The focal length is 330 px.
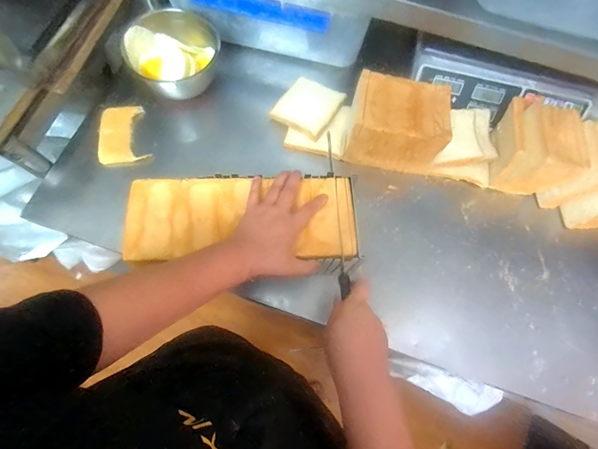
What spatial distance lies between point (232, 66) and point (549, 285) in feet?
2.372

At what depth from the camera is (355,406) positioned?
32.5cm

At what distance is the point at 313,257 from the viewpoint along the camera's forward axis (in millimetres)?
443

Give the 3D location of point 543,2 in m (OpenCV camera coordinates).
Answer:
(0.332, -0.301, 0.443)

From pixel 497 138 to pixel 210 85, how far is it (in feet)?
1.827

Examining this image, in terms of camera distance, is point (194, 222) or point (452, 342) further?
point (452, 342)

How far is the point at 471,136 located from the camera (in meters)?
0.612

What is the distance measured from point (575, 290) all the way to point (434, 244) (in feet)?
0.815

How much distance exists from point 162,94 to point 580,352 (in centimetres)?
83.9

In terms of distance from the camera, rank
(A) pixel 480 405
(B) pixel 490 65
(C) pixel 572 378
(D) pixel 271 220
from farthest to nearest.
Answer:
(A) pixel 480 405 → (B) pixel 490 65 → (C) pixel 572 378 → (D) pixel 271 220

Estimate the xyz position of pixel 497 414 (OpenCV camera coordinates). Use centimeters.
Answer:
(69.2, 66.2, 113.3)

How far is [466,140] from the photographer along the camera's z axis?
607 millimetres

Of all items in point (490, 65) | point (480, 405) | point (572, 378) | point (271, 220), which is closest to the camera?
point (271, 220)

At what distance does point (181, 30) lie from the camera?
624 mm

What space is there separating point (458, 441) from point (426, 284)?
3.222 feet

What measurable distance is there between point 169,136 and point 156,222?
247 mm

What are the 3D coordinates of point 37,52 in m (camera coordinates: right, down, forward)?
(-0.426, -0.279, 0.530)

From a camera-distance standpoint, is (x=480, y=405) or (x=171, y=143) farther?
(x=480, y=405)

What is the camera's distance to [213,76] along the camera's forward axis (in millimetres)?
635

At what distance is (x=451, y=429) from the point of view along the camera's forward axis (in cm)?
119.1

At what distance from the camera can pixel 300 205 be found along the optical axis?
0.451 meters

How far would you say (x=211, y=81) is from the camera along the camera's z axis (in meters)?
0.644
